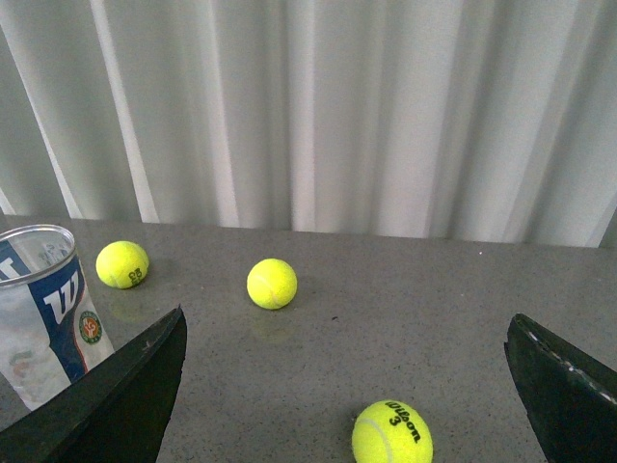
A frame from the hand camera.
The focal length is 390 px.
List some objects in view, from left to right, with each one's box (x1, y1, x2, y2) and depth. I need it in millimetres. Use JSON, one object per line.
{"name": "clear plastic tennis ball can", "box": [0, 225, 114, 410], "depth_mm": 272}
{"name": "yellow tennis ball", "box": [95, 241, 149, 289], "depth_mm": 541}
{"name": "yellow tennis ball", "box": [247, 259, 297, 310], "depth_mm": 503}
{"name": "yellow tennis ball", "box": [352, 400, 433, 463], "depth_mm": 310}

